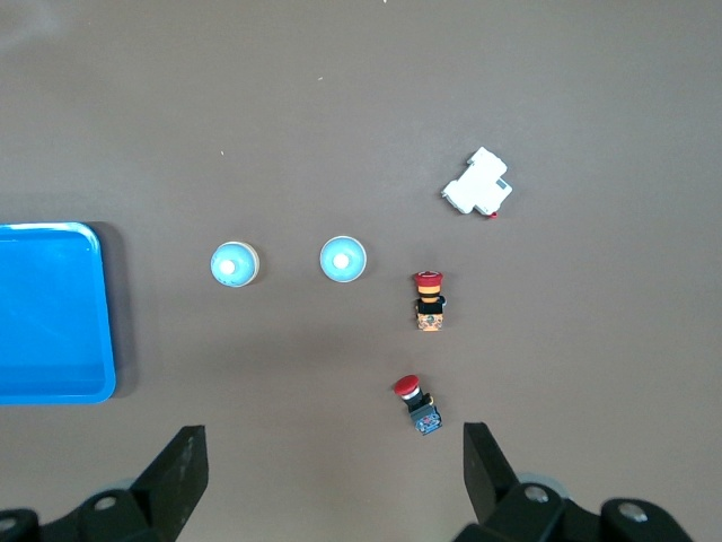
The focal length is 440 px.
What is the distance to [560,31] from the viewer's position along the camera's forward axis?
555 mm

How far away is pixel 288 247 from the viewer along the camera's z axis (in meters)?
0.615

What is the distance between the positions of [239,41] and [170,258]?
31.3 centimetres

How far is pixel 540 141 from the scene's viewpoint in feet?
1.888

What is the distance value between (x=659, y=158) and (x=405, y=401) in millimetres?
470

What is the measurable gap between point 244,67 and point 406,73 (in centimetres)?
21.8

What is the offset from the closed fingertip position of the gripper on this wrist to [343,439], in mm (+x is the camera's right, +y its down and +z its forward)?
(-19, 189, 487)

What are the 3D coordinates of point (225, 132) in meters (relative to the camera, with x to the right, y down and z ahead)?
(-0.190, -0.193, 0.598)

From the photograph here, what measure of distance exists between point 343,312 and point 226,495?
34.8 cm

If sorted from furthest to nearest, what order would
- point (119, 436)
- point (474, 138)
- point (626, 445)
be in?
1. point (119, 436)
2. point (626, 445)
3. point (474, 138)

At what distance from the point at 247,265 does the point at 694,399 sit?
25.64 inches

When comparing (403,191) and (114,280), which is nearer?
(403,191)

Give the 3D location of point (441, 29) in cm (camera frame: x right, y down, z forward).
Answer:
(10.2, -31.6, 56.4)

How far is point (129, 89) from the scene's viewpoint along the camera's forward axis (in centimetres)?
59.8

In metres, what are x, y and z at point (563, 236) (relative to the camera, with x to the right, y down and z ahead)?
(0.272, -0.049, 0.591)

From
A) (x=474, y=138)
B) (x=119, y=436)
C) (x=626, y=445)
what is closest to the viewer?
(x=474, y=138)

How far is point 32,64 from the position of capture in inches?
23.63

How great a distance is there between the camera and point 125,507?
0.102 meters

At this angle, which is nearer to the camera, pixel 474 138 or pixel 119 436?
pixel 474 138

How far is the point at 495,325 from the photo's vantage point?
61.4 cm

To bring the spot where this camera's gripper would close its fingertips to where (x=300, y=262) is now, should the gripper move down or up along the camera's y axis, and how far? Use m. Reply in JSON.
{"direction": "up", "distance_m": 0.074}

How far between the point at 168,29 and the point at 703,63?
27.49 inches

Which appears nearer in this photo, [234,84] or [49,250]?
[234,84]

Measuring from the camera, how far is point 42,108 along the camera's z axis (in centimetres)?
60.8

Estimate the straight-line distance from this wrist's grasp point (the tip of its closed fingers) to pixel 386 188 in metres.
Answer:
0.468

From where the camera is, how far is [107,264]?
0.634 metres

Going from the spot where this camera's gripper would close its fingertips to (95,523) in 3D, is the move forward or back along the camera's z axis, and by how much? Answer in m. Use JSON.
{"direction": "back", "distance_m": 0.067}
